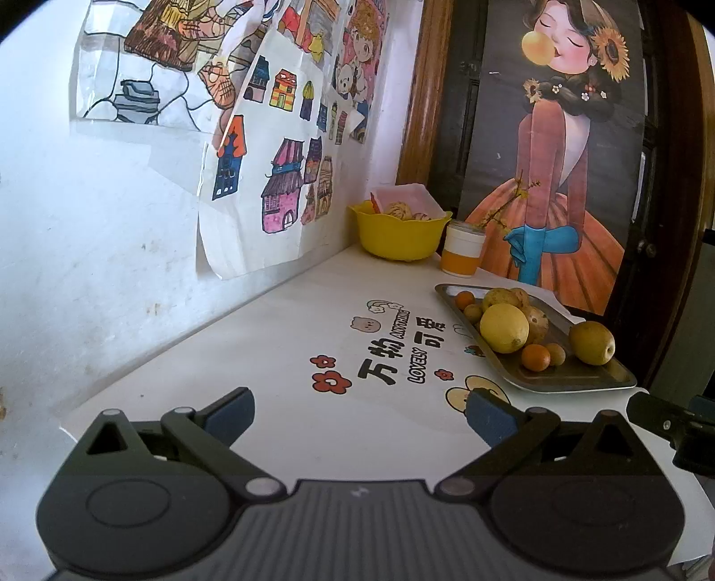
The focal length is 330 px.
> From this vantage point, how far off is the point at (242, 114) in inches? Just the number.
10.0
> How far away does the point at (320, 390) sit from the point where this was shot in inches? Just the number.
9.4
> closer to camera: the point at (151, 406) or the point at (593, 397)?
point at (151, 406)
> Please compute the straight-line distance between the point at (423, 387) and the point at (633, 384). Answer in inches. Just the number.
10.3
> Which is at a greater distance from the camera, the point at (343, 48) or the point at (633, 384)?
point at (343, 48)
